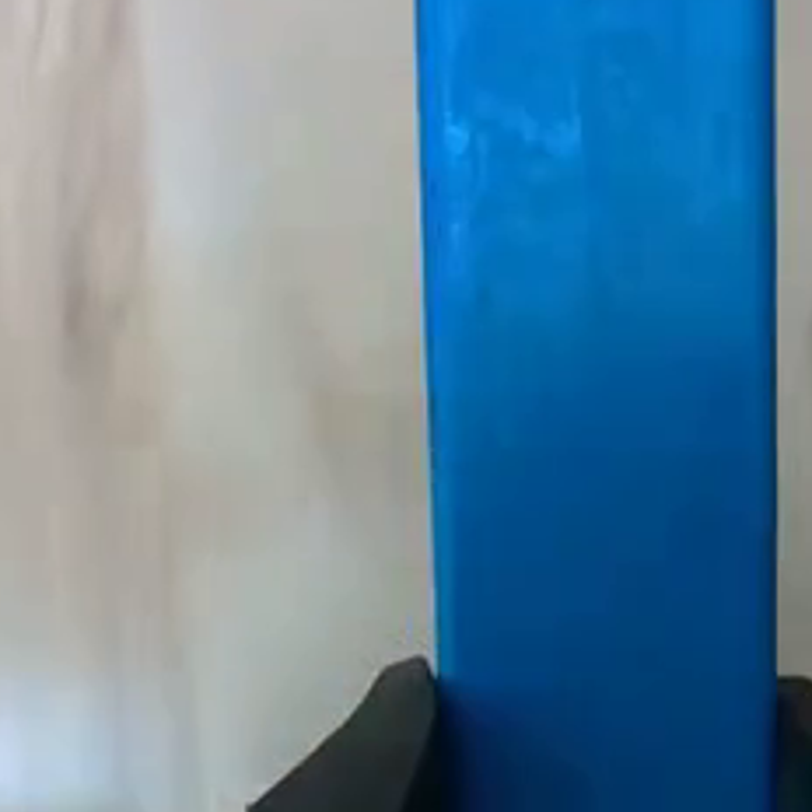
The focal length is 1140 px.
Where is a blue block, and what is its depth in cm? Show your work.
Pixel: (593, 47)
Opposite edges: (435, 474), (771, 474)
Size in the image = 771 - 435 = 336 px
Actual size: about 2.8 cm
Depth = focal length * actual size / size in the image = 1140 * 2.8 / 336 = 9.5 cm
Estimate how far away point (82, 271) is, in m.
0.141
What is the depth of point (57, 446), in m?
0.137
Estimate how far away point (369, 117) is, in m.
0.152
